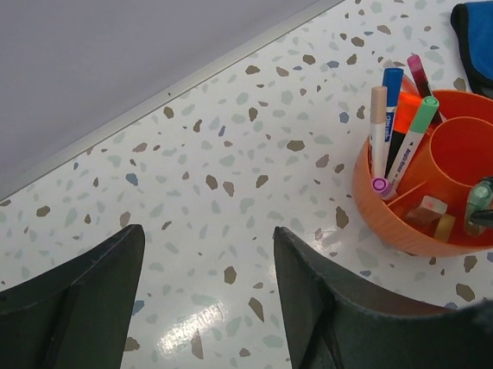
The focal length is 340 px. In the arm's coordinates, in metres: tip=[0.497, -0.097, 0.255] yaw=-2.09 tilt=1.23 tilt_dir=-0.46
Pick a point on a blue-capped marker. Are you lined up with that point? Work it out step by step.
Blue-capped marker: at (392, 78)
Spot straight below the gripper: (252, 279)
Gap right in the picture ≈ 0.132 m
Gap up in the picture ≈ 0.148 m
Picture right, in the arm's axes = (cos(yaw), sin(yaw)) = (cos(-2.09), sin(-2.09)) = (-0.496, -0.868)
Picture up, in the arm's axes = (-sin(yaw), cos(yaw)) = (0.868, -0.496)
Move = gap right × picture right + gap up × picture up = 0.132 × (-0.496, -0.868) + 0.148 × (0.868, -0.496) = (0.063, -0.188) m
Goal = tip + move = (0.497, -0.097) + (0.063, -0.188) = (0.560, -0.285) m
Length of the move = √(0.063² + (-0.188)²) = 0.198 m
Lined up (within 0.02 m)? 0.198 ≥ 0.02, so no
